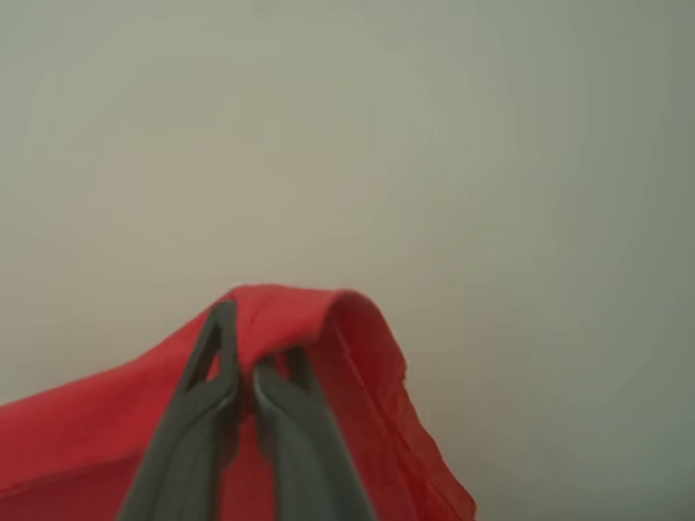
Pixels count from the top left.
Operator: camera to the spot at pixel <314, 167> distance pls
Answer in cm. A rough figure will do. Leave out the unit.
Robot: 30
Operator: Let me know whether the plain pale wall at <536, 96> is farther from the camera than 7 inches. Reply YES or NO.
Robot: YES.
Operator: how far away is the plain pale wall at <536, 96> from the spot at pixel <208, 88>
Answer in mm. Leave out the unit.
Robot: 171
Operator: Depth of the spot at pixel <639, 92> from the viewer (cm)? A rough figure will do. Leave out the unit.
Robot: 28
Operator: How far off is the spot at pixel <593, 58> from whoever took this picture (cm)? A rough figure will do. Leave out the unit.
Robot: 27
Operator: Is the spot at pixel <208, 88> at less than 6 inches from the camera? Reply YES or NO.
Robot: NO.
